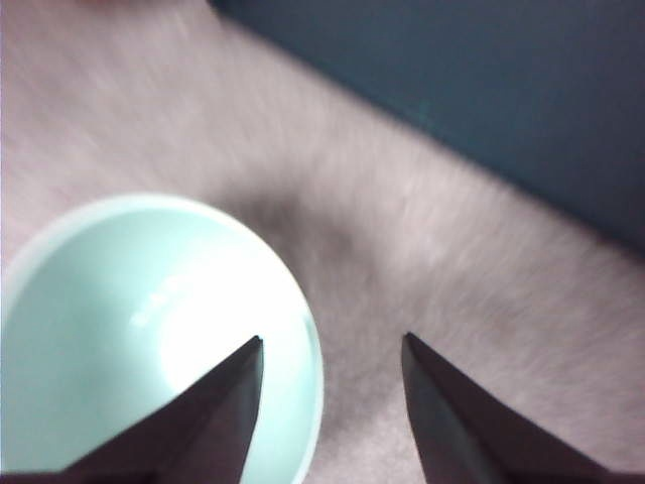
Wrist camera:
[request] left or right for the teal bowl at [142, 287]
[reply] Left
